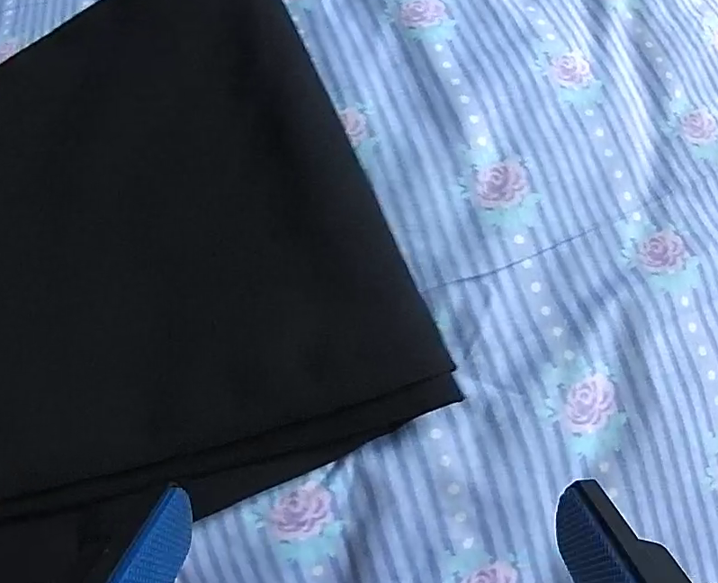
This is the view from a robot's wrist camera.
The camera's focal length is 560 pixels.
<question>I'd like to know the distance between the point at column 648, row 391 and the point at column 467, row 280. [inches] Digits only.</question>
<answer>3.0</answer>
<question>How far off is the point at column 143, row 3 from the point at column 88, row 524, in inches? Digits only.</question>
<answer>9.3</answer>
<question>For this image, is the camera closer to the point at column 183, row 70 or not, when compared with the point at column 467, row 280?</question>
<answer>No</answer>
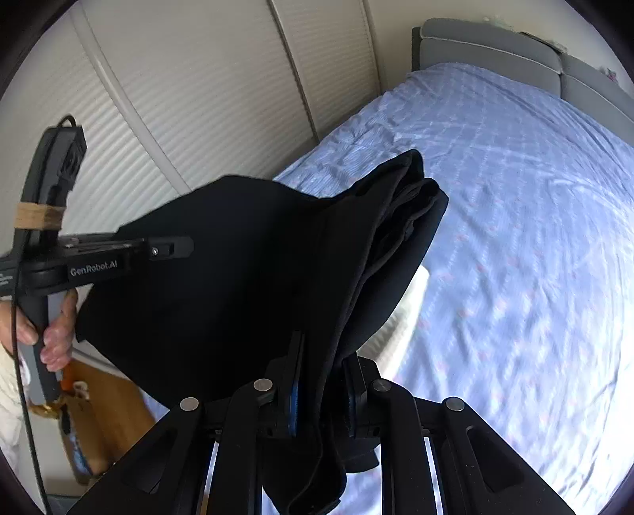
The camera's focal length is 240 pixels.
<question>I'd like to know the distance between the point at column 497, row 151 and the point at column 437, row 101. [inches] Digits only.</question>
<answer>15.2</answer>
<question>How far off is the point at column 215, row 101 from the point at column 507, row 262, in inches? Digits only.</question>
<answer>44.6</answer>
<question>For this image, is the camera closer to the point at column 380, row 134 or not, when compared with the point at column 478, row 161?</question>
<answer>No</answer>
